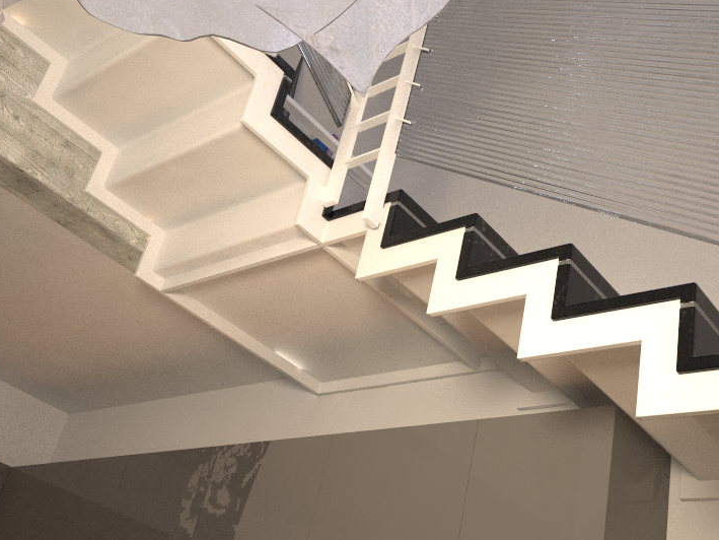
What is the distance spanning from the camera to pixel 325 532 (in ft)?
9.35

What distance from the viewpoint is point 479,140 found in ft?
7.91

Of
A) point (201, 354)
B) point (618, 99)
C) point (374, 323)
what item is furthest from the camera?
point (201, 354)

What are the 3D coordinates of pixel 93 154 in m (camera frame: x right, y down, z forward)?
(-0.94, -0.41, 3.20)

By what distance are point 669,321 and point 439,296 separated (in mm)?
637

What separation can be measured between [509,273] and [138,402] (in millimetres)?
3081

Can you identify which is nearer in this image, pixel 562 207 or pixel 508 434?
pixel 508 434

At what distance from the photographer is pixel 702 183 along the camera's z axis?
185 centimetres

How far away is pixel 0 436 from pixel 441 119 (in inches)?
135

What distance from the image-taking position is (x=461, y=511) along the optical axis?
8.34ft

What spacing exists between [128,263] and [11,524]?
1.66 meters

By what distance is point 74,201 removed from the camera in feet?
10.2

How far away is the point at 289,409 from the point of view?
3882mm

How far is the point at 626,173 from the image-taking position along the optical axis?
2.00m

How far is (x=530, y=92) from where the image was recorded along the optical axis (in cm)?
238

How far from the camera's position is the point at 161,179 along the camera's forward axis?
3048 mm

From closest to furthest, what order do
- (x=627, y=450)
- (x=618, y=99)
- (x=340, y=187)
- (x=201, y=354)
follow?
1. (x=618, y=99)
2. (x=627, y=450)
3. (x=340, y=187)
4. (x=201, y=354)

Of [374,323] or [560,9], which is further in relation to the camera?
[374,323]

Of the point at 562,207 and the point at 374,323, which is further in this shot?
the point at 562,207

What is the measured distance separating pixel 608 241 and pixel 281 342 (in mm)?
1304

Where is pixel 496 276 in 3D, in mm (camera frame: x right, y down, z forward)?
(331, 16, 2174)

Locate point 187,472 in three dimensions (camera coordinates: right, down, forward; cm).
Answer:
(-68, 80, 350)

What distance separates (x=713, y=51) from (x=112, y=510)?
9.49ft
